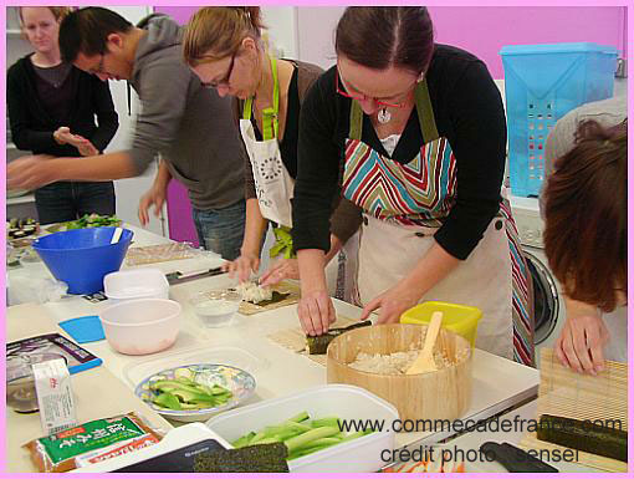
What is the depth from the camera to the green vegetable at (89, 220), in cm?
271.5
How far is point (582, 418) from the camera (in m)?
1.091
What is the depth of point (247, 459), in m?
0.894
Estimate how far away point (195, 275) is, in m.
2.041
